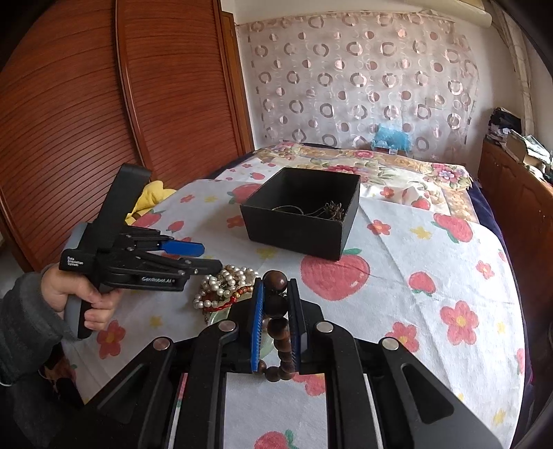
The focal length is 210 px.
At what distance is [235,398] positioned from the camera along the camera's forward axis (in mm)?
132

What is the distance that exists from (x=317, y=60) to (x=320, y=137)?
818 millimetres

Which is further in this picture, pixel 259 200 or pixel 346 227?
pixel 259 200

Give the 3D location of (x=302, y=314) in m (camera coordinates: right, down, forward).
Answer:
(0.012, 0.035, 0.087)

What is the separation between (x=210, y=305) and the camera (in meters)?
0.198

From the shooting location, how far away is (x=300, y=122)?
6.436 ft

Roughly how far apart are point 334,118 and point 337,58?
2.057 feet

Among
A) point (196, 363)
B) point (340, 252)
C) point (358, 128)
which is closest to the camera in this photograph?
point (196, 363)

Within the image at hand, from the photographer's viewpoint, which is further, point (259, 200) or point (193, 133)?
point (193, 133)

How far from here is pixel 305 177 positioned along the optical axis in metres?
0.324

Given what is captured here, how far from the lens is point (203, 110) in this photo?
100.8 cm

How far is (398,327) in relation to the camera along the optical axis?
0.159m

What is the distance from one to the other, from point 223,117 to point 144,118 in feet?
1.806

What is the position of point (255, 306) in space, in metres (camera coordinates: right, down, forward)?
(-0.009, 0.033, 0.093)

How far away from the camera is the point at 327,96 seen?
5.464ft

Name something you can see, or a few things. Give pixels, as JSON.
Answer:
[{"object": "wooden wardrobe", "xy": [104, 121]}, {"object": "dark wooden bead bracelet", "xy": [277, 307]}, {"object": "open black box", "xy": [304, 214]}]

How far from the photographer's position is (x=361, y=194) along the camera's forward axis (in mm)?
844

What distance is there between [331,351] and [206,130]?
1257 mm
